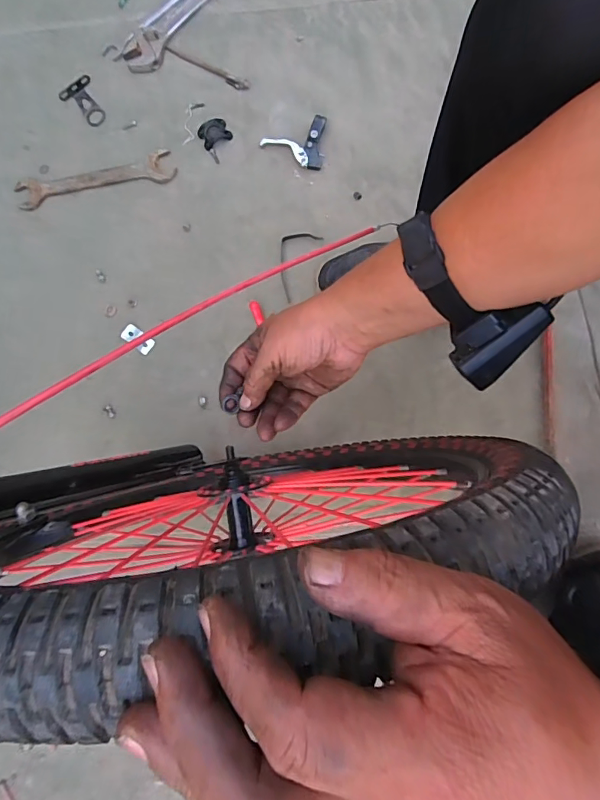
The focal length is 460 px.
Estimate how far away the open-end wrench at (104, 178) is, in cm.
76.1
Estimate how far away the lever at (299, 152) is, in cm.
74.3
